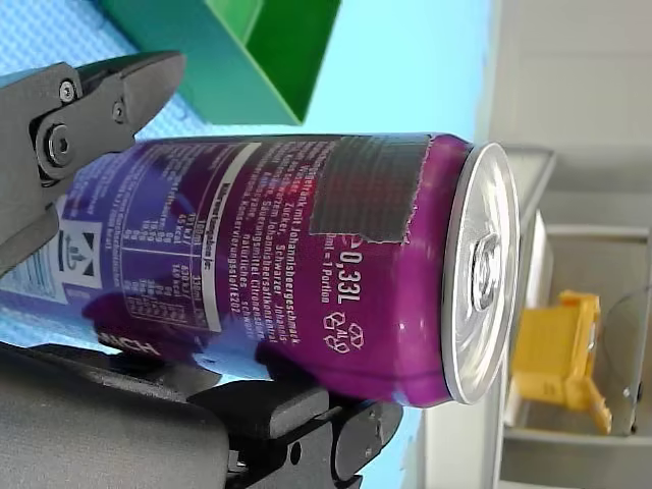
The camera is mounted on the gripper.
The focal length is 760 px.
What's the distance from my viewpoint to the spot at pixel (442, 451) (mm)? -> In camera coordinates, the spot at pixel (442, 451) has a depth of 1174 millimeters.
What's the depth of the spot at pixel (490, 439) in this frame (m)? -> The depth of the spot at pixel (490, 439) is 1.133 meters.
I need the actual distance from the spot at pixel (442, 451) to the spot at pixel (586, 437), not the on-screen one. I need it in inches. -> The spot at pixel (442, 451) and the spot at pixel (586, 437) sit about 11.7 inches from each other.
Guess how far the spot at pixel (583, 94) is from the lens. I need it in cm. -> Relative to the camera, the spot at pixel (583, 94) sits at a depth of 122.9 centimeters.
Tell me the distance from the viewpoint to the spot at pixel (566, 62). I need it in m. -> The spot at pixel (566, 62) sits 1.249 meters from the camera.
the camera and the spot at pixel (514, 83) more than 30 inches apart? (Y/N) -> Y
